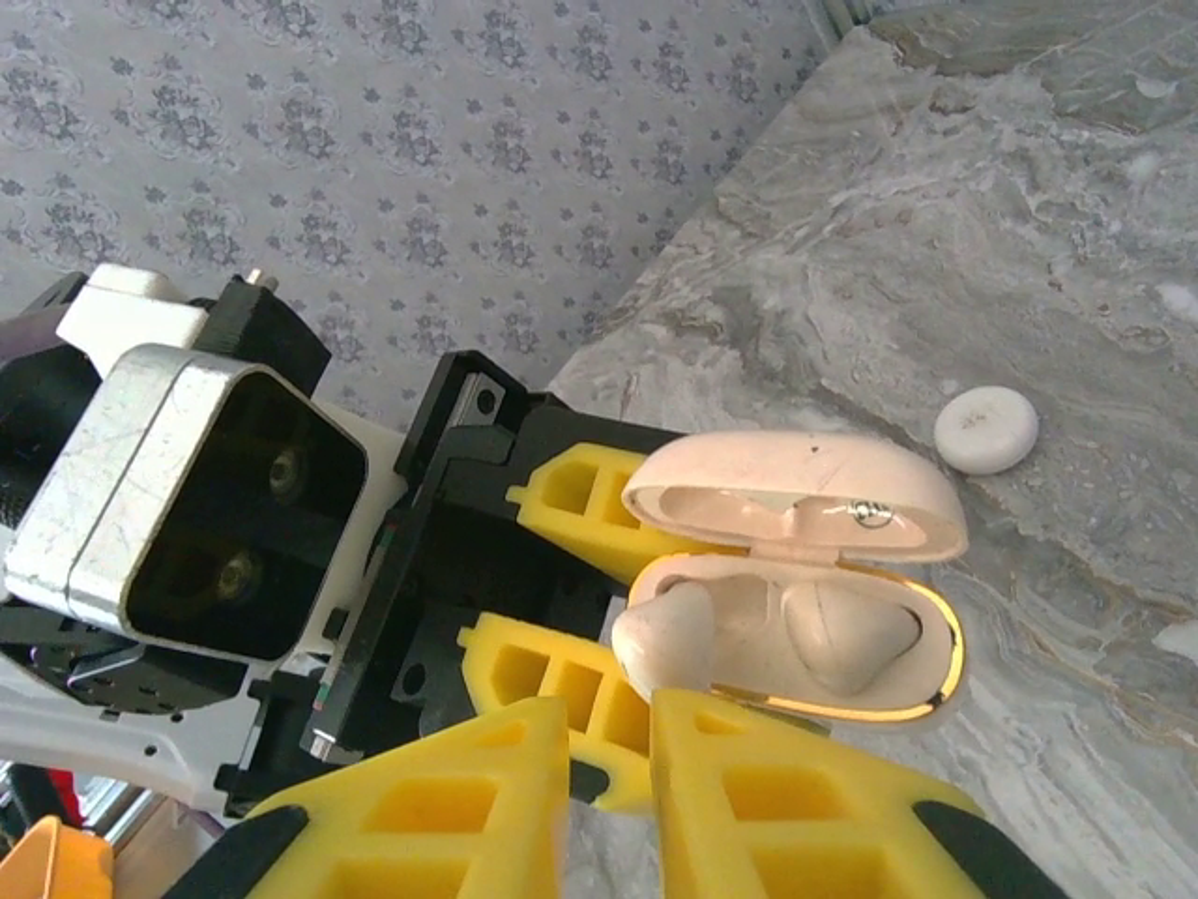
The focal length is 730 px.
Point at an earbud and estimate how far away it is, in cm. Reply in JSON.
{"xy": [847, 635], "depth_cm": 10.1}
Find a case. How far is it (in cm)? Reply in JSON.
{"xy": [805, 628], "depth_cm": 10.4}
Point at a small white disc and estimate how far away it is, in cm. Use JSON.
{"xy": [987, 429], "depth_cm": 36.9}
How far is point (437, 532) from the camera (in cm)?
15.6
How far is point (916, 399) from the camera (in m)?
0.43
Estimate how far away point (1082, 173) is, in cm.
44.7
